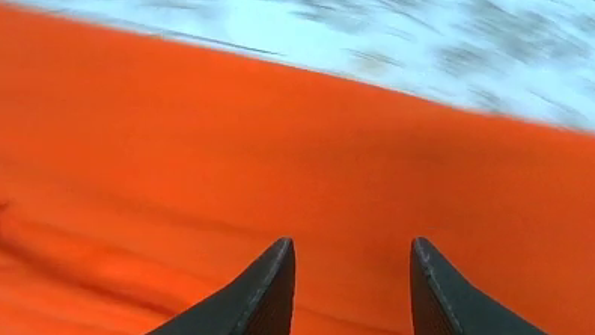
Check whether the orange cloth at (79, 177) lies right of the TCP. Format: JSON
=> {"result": false}
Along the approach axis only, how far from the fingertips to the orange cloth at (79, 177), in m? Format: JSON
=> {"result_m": 0.093}
